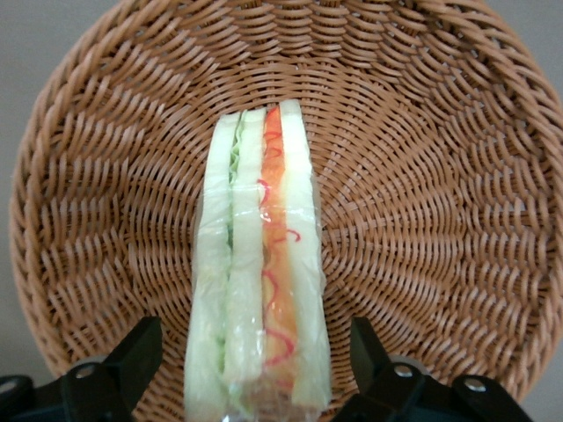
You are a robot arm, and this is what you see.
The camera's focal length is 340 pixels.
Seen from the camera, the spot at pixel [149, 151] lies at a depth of 212 mm.
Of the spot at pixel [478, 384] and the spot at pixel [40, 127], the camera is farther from the spot at pixel [40, 127].
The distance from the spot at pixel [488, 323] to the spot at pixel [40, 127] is 266 mm.
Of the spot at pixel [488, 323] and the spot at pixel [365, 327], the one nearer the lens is the spot at pixel [365, 327].
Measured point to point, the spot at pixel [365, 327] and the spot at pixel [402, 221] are 101 mm apart.
